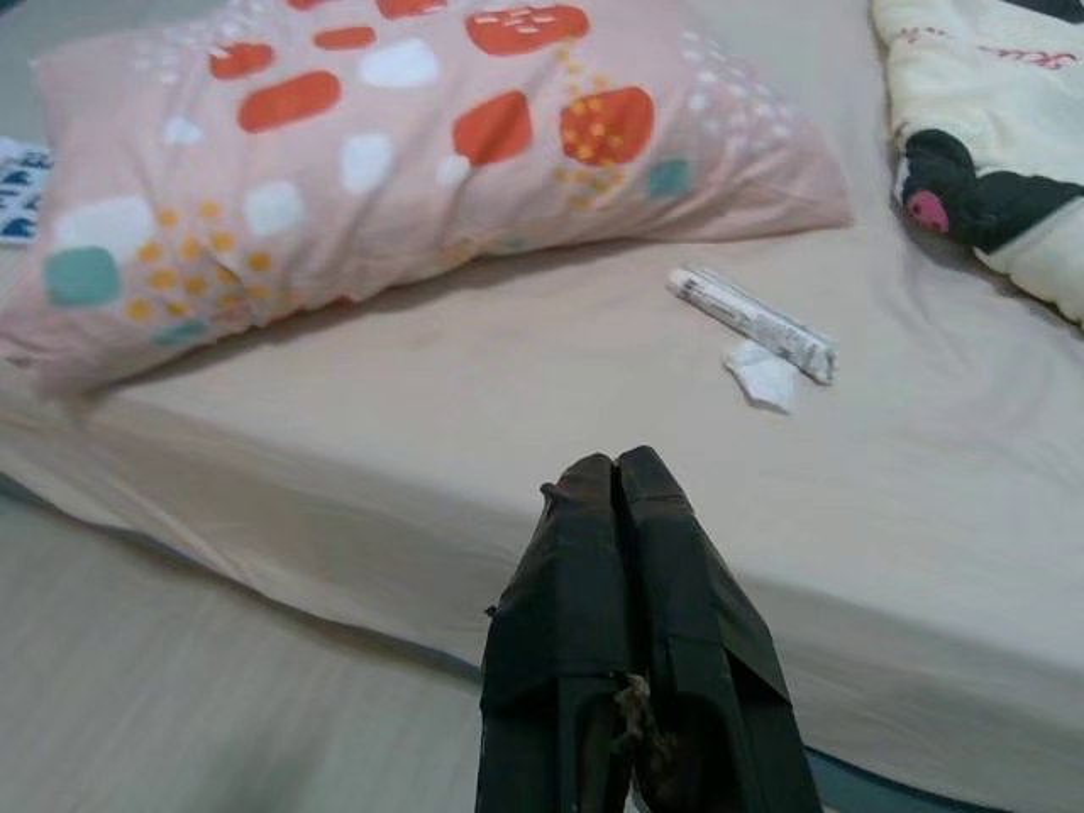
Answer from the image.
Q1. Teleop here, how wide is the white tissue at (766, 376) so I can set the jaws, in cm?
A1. about 5.4 centimeters

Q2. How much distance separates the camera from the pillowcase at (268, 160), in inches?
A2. about 19.0 inches

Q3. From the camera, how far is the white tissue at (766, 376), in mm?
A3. about 484 millimeters

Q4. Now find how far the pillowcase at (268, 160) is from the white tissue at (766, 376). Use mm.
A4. about 380 millimeters

